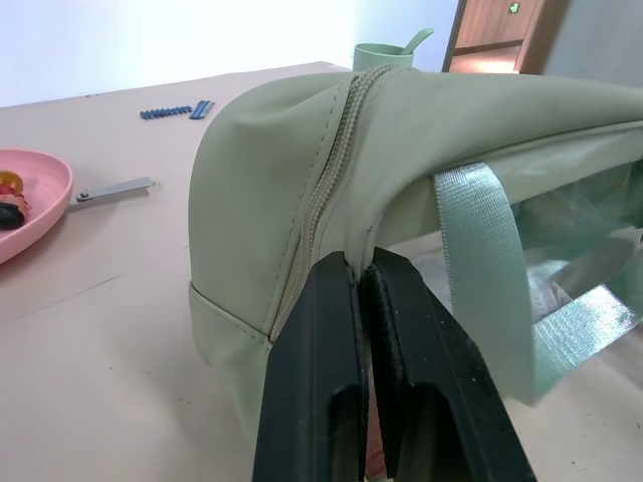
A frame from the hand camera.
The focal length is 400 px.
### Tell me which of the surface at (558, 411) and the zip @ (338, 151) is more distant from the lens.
The surface at (558, 411).

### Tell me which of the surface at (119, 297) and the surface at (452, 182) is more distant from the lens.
The surface at (119, 297).

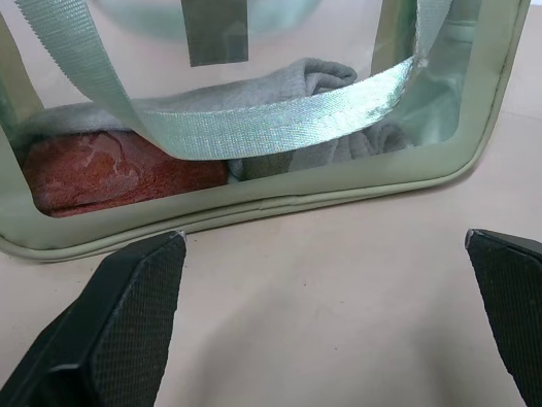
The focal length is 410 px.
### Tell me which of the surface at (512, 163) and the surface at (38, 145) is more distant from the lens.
The surface at (512, 163).

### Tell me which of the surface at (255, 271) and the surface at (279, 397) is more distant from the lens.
The surface at (255, 271).

